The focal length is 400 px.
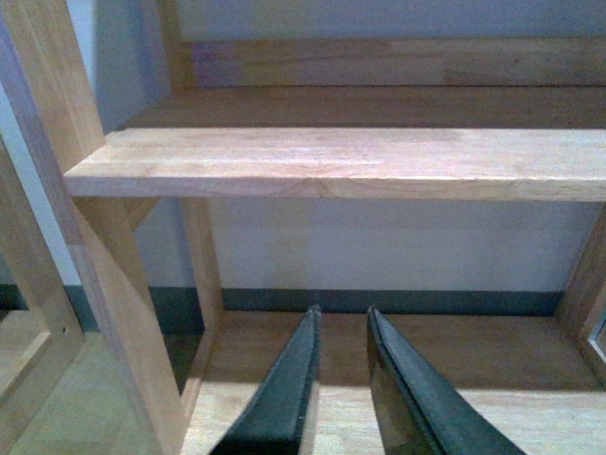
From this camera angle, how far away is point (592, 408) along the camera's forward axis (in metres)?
0.560

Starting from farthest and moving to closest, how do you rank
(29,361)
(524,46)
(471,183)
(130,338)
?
1. (29,361)
2. (524,46)
3. (130,338)
4. (471,183)

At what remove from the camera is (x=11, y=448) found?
586 millimetres

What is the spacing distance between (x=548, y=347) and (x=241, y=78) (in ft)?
2.095

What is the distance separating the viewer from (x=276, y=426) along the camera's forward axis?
60mm

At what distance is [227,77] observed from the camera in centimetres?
51.2

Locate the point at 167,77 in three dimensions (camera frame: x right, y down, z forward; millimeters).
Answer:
(-165, -181, 487)

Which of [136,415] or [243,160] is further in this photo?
[136,415]

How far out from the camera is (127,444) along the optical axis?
58.5 centimetres

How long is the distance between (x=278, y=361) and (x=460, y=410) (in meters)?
0.033

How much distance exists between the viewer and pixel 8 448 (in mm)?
585

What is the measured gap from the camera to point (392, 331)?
0.277ft

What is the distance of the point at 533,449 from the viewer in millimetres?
512

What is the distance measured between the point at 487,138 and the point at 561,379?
18.87 inches

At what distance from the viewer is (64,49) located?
27.2cm

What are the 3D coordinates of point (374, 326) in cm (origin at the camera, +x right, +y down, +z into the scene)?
(1.6, 2.2, 8.8)

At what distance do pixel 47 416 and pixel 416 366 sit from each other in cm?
74.8

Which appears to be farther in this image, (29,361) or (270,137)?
(29,361)

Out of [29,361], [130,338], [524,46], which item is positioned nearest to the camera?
[130,338]

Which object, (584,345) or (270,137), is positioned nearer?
(270,137)

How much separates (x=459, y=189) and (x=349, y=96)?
236mm

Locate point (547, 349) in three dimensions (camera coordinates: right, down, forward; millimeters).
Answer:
(405, 201, 647)

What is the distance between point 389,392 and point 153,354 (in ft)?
1.274
